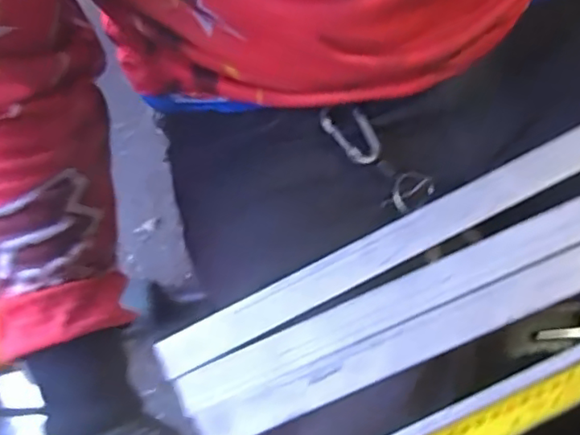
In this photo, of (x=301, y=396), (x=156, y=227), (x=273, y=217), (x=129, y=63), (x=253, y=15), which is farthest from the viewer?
(x=156, y=227)

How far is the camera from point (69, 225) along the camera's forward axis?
0.37 metres

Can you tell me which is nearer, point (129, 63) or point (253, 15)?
point (253, 15)

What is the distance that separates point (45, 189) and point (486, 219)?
0.892ft

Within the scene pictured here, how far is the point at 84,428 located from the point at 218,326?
0.327 ft

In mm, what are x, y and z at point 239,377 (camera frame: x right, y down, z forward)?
(-31, 98, 365)

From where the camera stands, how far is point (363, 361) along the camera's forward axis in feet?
1.17

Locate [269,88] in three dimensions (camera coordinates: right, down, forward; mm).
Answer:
(-12, -78, 362)

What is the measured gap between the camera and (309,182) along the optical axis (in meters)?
0.40

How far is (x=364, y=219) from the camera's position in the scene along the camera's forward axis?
0.40 metres

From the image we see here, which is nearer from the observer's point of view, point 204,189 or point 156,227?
point 204,189

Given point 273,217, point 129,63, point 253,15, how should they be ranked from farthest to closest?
point 129,63
point 273,217
point 253,15

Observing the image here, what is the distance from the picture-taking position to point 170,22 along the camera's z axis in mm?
352

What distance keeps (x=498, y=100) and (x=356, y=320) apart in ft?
0.56

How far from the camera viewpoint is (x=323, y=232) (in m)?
0.40

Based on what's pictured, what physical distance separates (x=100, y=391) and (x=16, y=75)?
190 mm

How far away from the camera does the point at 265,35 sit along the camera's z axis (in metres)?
0.32

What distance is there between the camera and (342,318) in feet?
1.21

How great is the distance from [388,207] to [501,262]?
0.08 m

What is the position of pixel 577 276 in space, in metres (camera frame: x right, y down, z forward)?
(0.175, 0.036, 0.348)

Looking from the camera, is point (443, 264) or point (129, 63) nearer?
point (443, 264)

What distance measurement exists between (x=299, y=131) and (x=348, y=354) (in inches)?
5.80

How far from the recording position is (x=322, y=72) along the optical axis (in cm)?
34.8
